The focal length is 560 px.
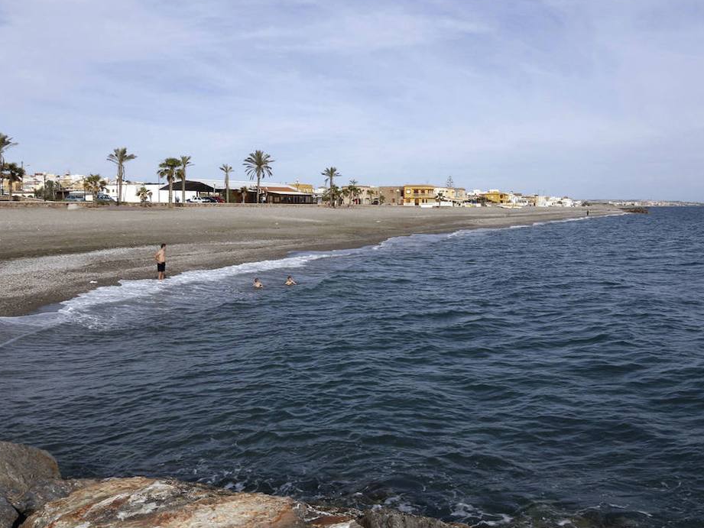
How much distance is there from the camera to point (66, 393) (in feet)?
41.8

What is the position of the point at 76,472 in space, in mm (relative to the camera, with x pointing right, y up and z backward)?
(-4326, -3291, -9338)

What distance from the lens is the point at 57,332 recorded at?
17.4 meters

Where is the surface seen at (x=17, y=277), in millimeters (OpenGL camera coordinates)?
(-13966, -541, -24583)

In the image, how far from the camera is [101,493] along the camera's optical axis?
703 centimetres

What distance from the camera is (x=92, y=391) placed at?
12.9 metres

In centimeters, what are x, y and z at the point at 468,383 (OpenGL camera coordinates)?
(292, -297, -1383)

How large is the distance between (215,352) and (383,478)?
8406 millimetres

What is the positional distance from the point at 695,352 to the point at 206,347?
14.4 metres

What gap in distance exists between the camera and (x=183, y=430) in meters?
11.1

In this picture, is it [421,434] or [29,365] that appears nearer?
[421,434]

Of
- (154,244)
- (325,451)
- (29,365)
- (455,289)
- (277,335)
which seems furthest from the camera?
(154,244)

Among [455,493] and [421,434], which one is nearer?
[455,493]

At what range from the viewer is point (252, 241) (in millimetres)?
44689

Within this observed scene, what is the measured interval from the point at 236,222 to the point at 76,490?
53107 millimetres

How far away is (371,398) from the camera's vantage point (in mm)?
12771

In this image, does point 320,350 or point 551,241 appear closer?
point 320,350

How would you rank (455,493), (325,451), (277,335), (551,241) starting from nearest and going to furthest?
(455,493) → (325,451) → (277,335) → (551,241)

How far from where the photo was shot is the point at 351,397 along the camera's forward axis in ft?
42.1

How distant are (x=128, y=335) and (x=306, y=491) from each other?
35.0ft

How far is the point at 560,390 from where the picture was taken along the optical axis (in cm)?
1313

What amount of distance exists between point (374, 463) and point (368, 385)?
4.01 meters

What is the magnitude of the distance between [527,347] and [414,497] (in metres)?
9.60
